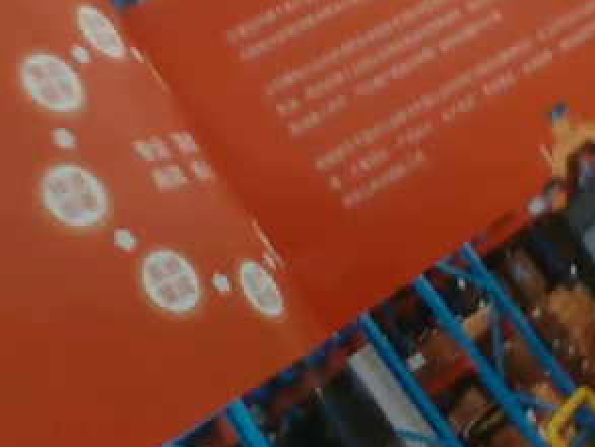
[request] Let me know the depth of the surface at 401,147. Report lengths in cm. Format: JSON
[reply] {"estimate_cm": 31.8}
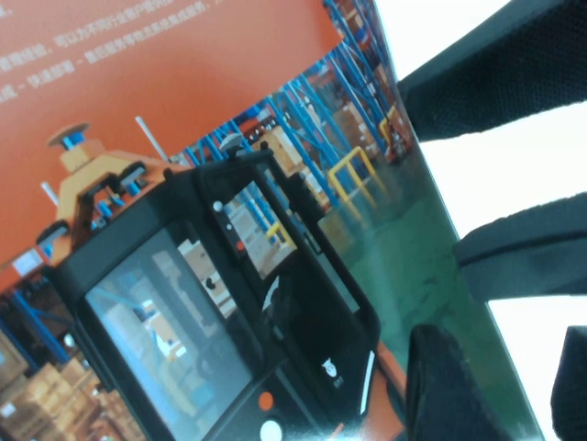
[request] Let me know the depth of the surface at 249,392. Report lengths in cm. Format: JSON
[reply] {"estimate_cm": 16.5}
